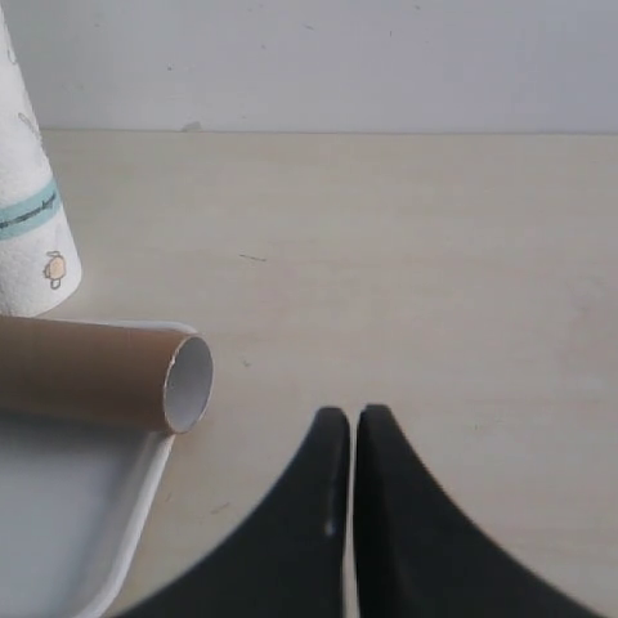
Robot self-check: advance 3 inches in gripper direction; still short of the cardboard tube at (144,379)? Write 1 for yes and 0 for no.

1

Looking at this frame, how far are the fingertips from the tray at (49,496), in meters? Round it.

roughly 0.25 meters

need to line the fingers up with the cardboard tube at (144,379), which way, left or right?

left

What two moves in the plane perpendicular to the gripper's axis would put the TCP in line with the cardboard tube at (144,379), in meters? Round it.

0.10 meters to the left, 0.07 meters down

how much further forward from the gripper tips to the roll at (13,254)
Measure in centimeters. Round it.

roughly 28 centimeters

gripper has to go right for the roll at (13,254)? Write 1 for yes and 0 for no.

0

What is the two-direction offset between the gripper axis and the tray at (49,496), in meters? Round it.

0.15 meters to the left, 0.13 meters down

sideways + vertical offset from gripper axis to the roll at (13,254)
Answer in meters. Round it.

0.21 meters to the left, 0.05 meters down

